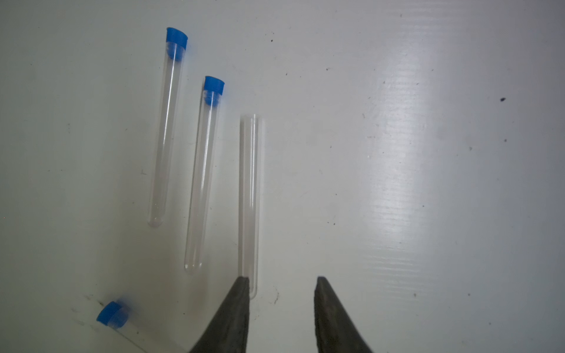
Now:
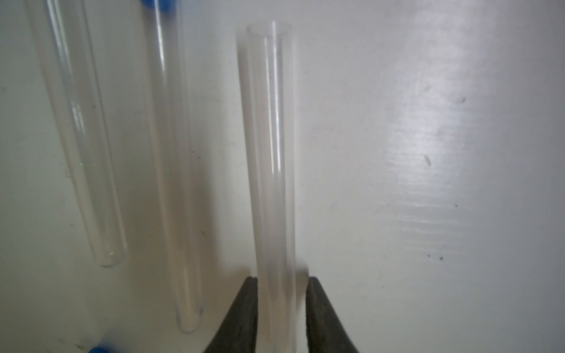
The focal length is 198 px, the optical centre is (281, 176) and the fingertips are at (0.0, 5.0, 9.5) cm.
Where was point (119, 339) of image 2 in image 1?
[132, 296]
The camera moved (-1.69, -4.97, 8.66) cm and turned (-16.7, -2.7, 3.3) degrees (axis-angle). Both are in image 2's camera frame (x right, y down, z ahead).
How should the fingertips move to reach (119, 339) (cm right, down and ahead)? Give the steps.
Same point in image 1: (132, 296)
Lens distortion: small
With the camera's turn undone = (132, 296) rotated by (16.7, 2.7, -3.3) degrees = (167, 232)
Parallax in y = 232 - 339 = -107 px
Pixels from centre = 232 - 176 = 56 px
Depth = (focal length * move down - pixels from centre * move ahead) / parallax = (198 * (-4.97) - 56 * 8.66) / (-107) = (-984.06 - 484.96) / (-107) = -1469.02 / (-107) = 13.7 cm
Right of the camera ~ -11.4 cm
Down from the camera ~ 10.6 cm
From the fingertips = (right, down, depth) - fingertips = (-11.4, 10.6, 13.7) - (0.0, 5.0, 9.5) = (-11.4, 5.6, 4.2) cm
Between the fingers? no
